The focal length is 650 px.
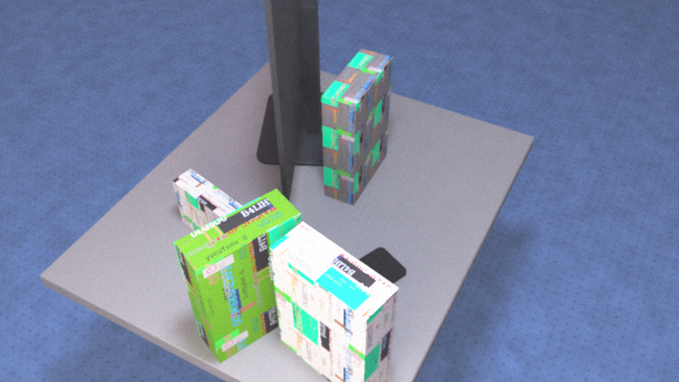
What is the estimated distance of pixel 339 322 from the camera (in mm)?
772

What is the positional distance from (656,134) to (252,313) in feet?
6.002

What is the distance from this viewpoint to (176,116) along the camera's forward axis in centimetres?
230.0

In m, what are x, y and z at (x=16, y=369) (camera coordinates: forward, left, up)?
(1.602, 0.804, -0.443)

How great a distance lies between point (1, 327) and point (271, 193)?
1.201 metres

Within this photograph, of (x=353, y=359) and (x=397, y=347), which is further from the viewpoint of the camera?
(x=397, y=347)

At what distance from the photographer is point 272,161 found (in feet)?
3.958

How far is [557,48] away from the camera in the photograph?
2598 mm

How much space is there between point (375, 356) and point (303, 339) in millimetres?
122

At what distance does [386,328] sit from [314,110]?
0.548m

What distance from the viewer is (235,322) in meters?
0.883

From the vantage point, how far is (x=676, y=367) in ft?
5.253

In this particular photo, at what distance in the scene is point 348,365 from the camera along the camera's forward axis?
825mm

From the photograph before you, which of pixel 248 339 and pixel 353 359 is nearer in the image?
pixel 353 359

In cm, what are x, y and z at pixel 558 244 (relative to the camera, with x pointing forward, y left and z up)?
(188.0, -63.7, -15.5)

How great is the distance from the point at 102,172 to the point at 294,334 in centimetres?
142.3

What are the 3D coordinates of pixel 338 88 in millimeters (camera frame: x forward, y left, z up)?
(1012, 2, 161)

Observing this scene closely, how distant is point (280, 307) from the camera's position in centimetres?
87.7

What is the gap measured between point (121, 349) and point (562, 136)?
155.6cm

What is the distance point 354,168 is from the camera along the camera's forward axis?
3.523 feet
